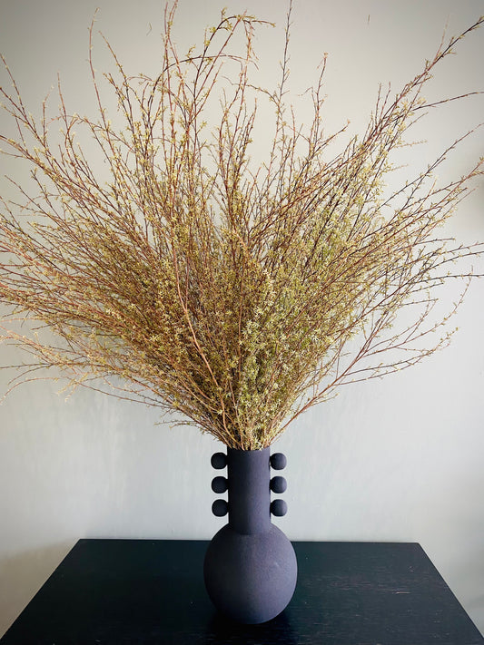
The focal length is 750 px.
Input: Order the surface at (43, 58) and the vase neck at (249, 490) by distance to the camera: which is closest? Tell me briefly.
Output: The nearer one is the vase neck at (249, 490).
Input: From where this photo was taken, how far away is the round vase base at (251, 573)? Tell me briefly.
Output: It's about 1.33 m away.
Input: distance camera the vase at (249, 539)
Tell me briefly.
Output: The depth is 1.36 m.
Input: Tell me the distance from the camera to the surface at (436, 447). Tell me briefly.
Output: Approximately 1.70 m.
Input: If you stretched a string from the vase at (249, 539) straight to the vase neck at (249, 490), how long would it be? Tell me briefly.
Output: It comes to 0.09 m.
